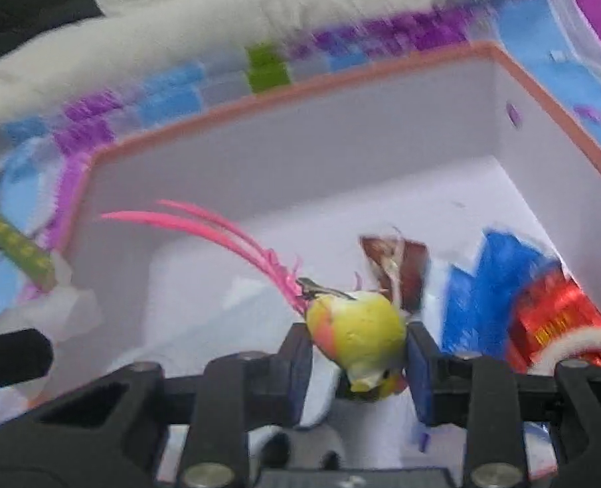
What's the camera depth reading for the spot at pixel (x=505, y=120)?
Looks like 0.371 m.
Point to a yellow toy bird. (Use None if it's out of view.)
(x=356, y=331)
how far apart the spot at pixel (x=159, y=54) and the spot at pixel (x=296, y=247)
Close to 0.347 m.
